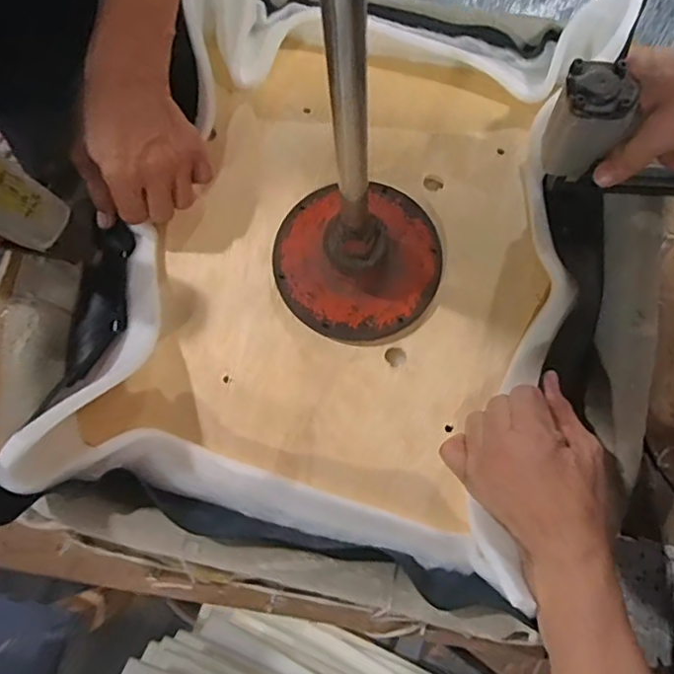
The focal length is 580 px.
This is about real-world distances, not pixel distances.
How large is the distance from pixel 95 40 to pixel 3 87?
0.27m

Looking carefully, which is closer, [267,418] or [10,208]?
[10,208]

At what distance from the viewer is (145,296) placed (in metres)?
0.51

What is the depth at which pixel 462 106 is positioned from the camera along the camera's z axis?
1.846 ft

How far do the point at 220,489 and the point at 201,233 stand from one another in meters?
0.22

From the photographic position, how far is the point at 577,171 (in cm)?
45.3

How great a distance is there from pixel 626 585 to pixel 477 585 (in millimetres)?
169

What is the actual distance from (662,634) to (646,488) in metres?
0.12

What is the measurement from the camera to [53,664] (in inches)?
33.31

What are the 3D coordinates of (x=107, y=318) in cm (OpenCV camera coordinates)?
(-19.3, -1.7, 51.4)

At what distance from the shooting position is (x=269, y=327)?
0.51 metres

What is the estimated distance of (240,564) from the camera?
1.480 ft

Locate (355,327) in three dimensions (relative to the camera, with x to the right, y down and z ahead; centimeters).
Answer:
(1.8, -0.9, 49.2)

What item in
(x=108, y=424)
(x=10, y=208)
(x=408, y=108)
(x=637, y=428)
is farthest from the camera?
(x=408, y=108)

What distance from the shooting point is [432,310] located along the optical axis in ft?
1.63

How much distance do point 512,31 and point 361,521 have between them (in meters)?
0.47

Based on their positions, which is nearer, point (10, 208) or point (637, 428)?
point (10, 208)

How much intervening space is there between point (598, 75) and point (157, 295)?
38.7 centimetres

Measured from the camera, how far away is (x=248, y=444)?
49.3 cm

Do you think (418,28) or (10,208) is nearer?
(10,208)

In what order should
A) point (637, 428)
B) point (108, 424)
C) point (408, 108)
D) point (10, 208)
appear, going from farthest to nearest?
point (408, 108) → point (108, 424) → point (637, 428) → point (10, 208)

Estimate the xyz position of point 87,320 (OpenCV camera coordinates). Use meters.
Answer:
(-0.210, -0.015, 0.516)

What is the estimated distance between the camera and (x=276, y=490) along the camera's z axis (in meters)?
0.47
